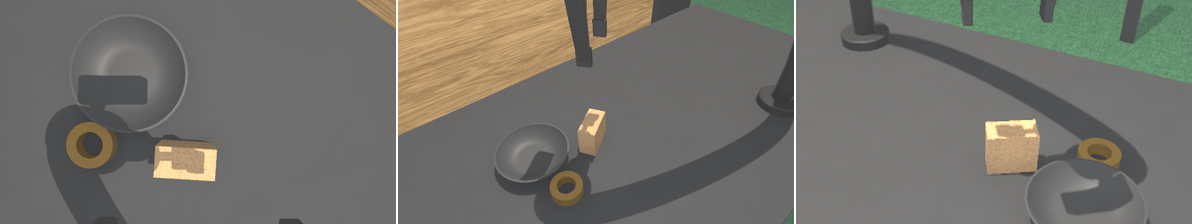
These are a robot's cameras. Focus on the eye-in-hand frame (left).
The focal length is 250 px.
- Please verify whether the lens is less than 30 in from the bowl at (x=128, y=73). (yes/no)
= yes
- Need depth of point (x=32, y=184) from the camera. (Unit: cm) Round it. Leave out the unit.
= 32
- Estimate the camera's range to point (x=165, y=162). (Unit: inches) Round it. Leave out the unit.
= 10
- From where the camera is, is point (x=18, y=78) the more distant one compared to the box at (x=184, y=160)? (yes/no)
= yes
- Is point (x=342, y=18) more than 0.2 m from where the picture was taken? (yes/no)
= yes
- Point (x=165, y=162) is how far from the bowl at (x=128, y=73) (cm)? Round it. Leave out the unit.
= 13
